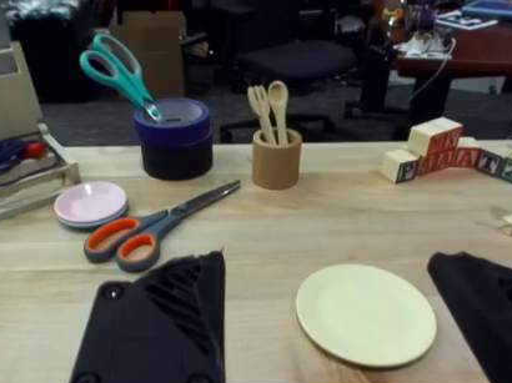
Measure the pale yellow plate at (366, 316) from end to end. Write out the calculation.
Real size ≈ 11.5 cm
Endpoints: (300, 287), (431, 345)
Apparent size = √((431 − 300)² + (345 − 287)²) = 143 px
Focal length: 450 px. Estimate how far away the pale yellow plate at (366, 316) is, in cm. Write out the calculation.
Depth = focal length × real size / apparent size = 450 × 11.5 / 143 = 36.2 cm
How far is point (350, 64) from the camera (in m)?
2.168
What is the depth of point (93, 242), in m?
0.461
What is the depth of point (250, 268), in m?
0.444
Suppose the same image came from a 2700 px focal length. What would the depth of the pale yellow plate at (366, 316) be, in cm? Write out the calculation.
Depth = focal length × real size / apparent size = 2700 × 11.5 / 143 = 217.1 cm
